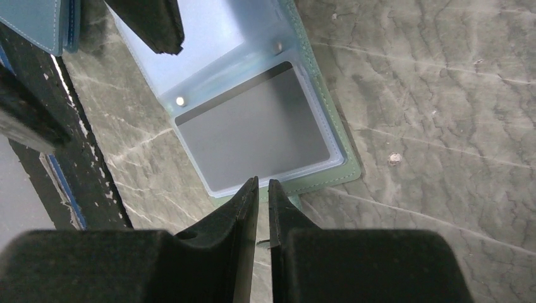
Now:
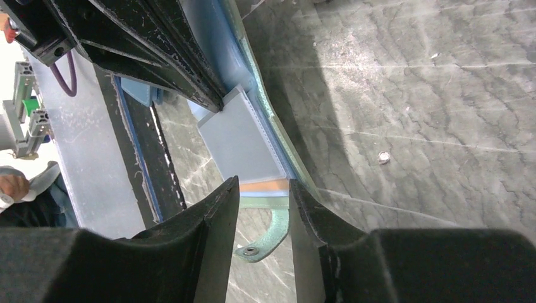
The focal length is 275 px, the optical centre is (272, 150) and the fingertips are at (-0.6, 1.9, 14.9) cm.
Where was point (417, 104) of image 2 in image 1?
[445, 109]
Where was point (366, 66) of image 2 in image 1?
[397, 57]
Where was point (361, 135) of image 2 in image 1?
[374, 132]
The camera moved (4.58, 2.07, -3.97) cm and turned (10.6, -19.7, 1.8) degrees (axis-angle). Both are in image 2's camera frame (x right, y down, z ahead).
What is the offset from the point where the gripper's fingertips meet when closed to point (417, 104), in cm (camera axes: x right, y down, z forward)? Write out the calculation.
Match in image 1: (445, 109)
Lens distortion: small
Corrected for the turn = (445, 109) rotated by (-10.6, 19.7, -1.8) degrees = (616, 146)
Shift in x = 616 - 417 = 199 px
Pixels from centre = 616 - 272 = 344 px
Depth = (focal length * move right - pixels from centre * move ahead) / shift = (275 * 4.58 - 344 * (-3.97)) / 199 = (1259.5 - (-1365.68)) / 199 = 2625.18 / 199 = 13.2 cm
Right of the camera = (x - centre x) * depth / focal length = (417 - 272) * 13.2 / 275 = 7.0 cm
Down from the camera = (y - centre y) * depth / focal length = (104 - 150) * 13.2 / 275 = -2.2 cm
From the fingertips = (right, down, depth) - fingertips = (7.0, -2.2, 13.2) - (-0.6, 1.9, 14.9) = (7.6, -4.1, -1.7) cm
Between the fingers? no
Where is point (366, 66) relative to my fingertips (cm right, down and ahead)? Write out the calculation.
Match in image 1: (397, 57)
Lens distortion: small
Corrected for the turn = (397, 57) rotated by (-10.6, 19.7, -1.8) degrees = (524, 89)
Shift in x = 524 - 366 = 158 px
Pixels from centre = 524 - 272 = 252 px
Depth = (focal length * move right - pixels from centre * move ahead) / shift = (275 * 4.58 - 252 * (-3.97)) / 158 = (1259.5 - (-1000.44)) / 158 = 2259.94 / 158 = 14.3 cm
Right of the camera = (x - centre x) * depth / focal length = (366 - 272) * 14.3 / 275 = 4.9 cm
Down from the camera = (y - centre y) * depth / focal length = (66 - 150) * 14.3 / 275 = -4.4 cm
From the fingertips = (right, down, depth) - fingertips = (4.9, -4.4, 14.3) - (-0.6, 1.9, 14.9) = (5.5, -6.3, -0.6) cm
Between the fingers? no
